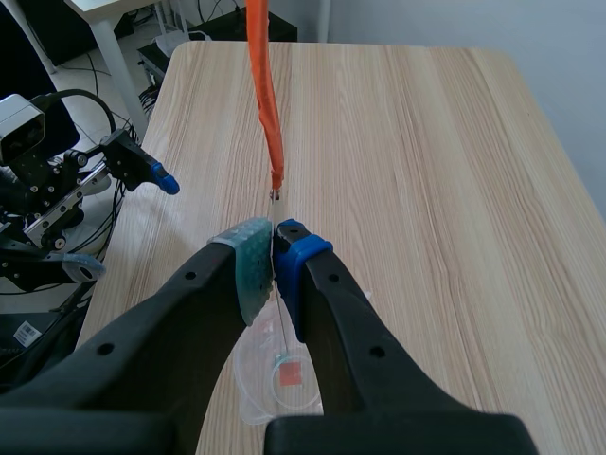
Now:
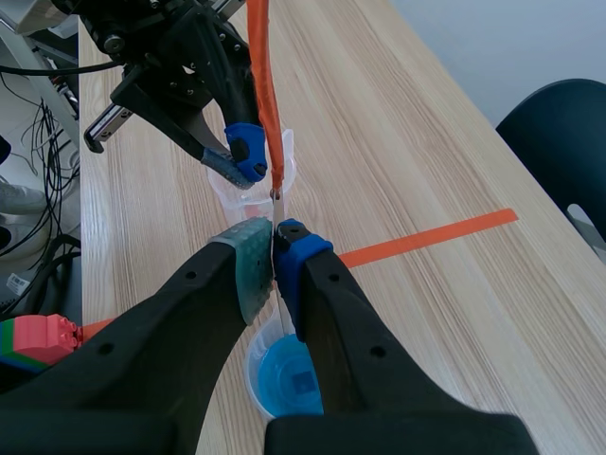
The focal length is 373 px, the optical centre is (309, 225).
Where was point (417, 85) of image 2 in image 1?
[553, 227]
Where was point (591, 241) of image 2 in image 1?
out of view
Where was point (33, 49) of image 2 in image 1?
[138, 62]
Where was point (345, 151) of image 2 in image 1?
[435, 308]
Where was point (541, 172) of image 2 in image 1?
out of view
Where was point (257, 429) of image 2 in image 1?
out of view
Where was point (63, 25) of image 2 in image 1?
[170, 44]
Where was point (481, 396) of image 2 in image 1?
out of view
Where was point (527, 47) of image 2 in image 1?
out of view
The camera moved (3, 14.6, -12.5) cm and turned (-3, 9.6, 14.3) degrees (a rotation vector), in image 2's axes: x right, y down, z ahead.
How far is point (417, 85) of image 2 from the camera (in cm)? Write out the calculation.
Same point in image 1: (553, 227)
Lens distortion: small
Without the rotation = (553, 227) rotated by (3, -9.6, -14.3) degrees = (465, 160)
Parallax in y = 160 - 85 = 75 px
Pixels from centre = 160 - 225 = -65 px
Depth = (focal length · move down - pixels from centre · move ahead) / parallax = (373 · 14.6 - (-65) · (-12.5)) / 75 = (5445.8 - 812.5) / 75 = 4633.3 / 75 = 61.8 cm
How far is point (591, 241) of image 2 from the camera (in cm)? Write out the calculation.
Same point in image 1: out of view, so can't triangulate
Depth by eye ≈ 53.3 cm
